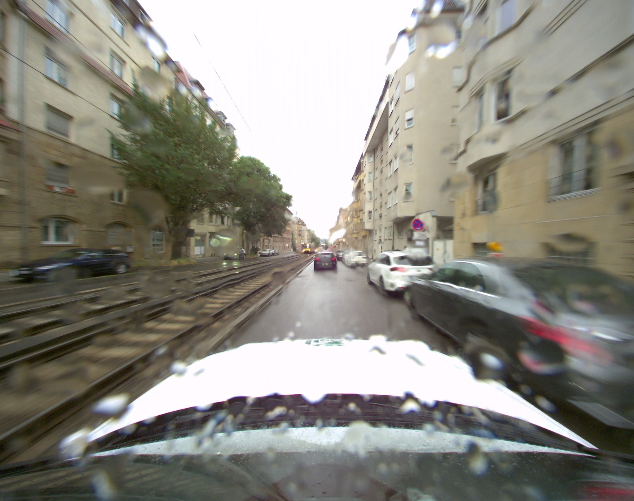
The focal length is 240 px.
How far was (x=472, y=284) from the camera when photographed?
3278 mm

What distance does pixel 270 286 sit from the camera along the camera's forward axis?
1027 cm

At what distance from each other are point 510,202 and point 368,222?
25009mm

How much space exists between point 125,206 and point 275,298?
19.2 meters

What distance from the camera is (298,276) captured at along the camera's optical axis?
1408 cm

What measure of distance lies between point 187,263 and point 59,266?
9.75 metres

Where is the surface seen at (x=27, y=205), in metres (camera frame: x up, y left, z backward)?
(2.33, 16.02, -12.94)

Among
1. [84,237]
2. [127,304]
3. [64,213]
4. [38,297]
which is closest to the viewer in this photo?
[127,304]

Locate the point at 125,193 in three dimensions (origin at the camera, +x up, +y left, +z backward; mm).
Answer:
(4534, 16135, -19532)

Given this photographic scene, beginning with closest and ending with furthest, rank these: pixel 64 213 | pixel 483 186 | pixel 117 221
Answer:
pixel 483 186 < pixel 64 213 < pixel 117 221

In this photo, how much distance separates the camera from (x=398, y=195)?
18.4 m

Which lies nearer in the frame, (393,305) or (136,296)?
(393,305)

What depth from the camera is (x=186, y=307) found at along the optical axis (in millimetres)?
6696

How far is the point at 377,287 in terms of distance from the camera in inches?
374

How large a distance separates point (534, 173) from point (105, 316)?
1264 cm

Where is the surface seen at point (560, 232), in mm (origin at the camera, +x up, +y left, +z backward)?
(451, -6618, -6565)

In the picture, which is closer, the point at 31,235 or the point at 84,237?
the point at 31,235

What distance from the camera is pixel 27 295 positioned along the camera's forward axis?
756 centimetres

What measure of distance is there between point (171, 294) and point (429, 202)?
1660cm

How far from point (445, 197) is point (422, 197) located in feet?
6.28

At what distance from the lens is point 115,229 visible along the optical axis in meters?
18.8

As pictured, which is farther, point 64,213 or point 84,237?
point 84,237

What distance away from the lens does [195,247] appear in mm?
30238
